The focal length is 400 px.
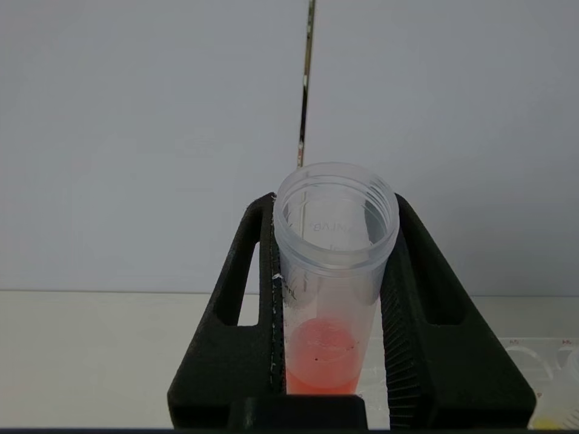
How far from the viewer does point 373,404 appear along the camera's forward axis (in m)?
0.272

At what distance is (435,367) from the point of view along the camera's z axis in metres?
0.071

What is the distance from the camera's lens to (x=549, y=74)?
0.249 m

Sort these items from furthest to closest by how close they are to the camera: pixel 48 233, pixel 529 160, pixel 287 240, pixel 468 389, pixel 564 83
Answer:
pixel 48 233
pixel 529 160
pixel 564 83
pixel 287 240
pixel 468 389

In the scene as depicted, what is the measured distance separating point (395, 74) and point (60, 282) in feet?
1.080

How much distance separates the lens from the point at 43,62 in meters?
0.239

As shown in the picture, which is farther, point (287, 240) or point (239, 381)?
point (287, 240)

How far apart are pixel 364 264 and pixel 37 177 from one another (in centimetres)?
28.0

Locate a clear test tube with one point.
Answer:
(331, 272)

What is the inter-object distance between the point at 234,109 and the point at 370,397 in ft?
0.722

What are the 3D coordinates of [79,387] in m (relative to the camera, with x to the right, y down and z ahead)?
(-0.155, 0.126, 0.290)

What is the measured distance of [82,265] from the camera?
343 mm

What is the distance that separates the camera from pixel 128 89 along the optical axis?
25.0 cm

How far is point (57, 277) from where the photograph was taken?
13.81 inches

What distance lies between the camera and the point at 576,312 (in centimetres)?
36.8

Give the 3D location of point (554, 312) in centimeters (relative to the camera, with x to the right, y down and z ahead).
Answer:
(25.2, 9.0, 36.8)

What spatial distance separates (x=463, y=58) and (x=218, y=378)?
244mm

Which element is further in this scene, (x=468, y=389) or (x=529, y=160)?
(x=529, y=160)
